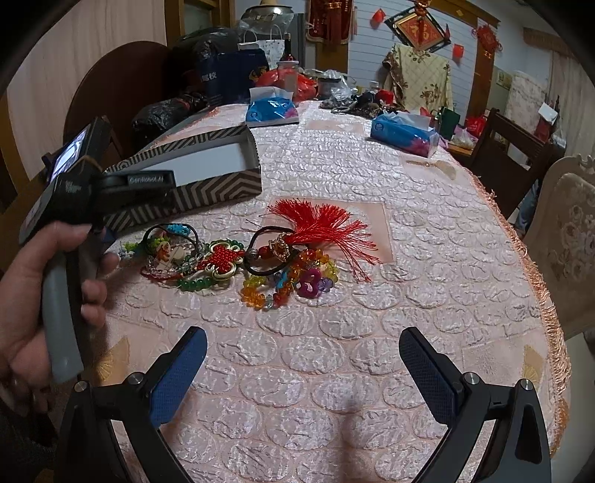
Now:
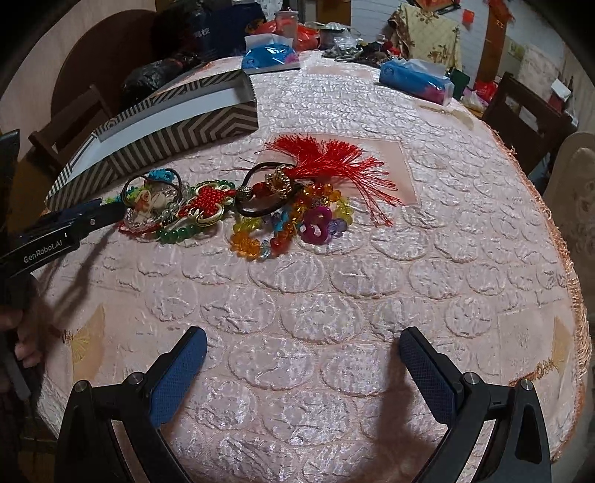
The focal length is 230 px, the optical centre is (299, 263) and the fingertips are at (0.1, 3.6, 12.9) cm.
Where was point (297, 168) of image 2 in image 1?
[295, 234]
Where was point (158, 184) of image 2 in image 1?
[176, 237]
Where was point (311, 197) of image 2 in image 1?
[305, 261]
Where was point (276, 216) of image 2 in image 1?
[277, 275]
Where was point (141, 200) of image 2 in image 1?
[162, 250]
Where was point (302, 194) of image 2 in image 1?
[298, 258]
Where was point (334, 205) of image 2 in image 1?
[323, 266]
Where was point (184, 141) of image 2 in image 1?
[196, 200]
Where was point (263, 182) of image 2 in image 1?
[267, 246]
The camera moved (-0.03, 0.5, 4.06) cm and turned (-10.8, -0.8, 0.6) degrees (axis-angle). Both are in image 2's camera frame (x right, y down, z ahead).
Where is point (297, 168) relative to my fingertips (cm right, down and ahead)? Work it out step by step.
Match in image 1: (295, 234)
Lens distortion: too large to triangulate
Depth by eye ≈ 14.9 cm
Right of the camera ≈ -0.1 cm
Down from the camera ≈ -6.6 cm
Offset = (right, down, depth) - fingertips = (-0.1, -6.6, 14.9) - (0.1, 3.6, 12.9) = (-0.2, -10.2, 2.0) cm
Is that point where the fingertips would close? no
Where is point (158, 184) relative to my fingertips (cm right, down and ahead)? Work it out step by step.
Match in image 1: (176, 237)
Lens distortion: too large to triangulate
Depth by eye ≈ 16.7 cm
Right of the camera ≈ -12.5 cm
Down from the camera ≈ -7.0 cm
Offset = (right, down, depth) - fingertips = (-12.5, -7.0, 16.7) - (0.1, 3.6, 12.9) = (-12.6, -10.6, 3.8) cm
Is that point where the fingertips would close? no
